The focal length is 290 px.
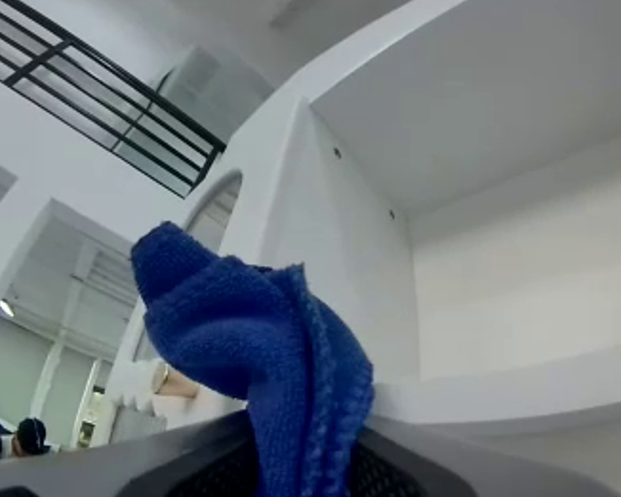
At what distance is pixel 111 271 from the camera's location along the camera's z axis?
5.930 feet

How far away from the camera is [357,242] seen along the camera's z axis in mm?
296

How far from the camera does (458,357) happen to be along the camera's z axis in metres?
0.286

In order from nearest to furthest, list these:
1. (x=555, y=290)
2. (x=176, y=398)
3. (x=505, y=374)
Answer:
(x=505, y=374) < (x=176, y=398) < (x=555, y=290)

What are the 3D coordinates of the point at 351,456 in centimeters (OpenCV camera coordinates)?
(1.2, 6.1, 7.2)

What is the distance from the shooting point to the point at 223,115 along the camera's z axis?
2.710 meters

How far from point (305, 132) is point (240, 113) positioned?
296.1cm

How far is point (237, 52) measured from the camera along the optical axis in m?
2.742

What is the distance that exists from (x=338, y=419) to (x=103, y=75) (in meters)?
2.648

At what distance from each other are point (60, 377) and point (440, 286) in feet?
17.708

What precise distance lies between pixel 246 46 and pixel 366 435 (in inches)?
141.36

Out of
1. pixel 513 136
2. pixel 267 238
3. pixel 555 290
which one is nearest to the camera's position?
pixel 267 238

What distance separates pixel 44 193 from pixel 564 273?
1864 millimetres

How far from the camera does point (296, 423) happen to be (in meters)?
0.073

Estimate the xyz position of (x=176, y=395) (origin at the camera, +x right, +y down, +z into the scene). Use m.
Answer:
(-0.077, 0.083, 0.142)

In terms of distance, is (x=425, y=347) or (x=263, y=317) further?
(x=425, y=347)

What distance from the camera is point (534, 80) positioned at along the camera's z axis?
24.0 cm

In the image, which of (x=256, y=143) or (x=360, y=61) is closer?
(x=360, y=61)

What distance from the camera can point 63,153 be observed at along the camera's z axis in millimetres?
1254

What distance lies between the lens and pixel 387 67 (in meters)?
0.268

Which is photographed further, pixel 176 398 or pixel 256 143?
pixel 256 143

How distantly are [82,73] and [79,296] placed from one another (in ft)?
6.537

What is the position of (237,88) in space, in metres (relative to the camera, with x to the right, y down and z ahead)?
(-0.767, -1.712, 2.831)
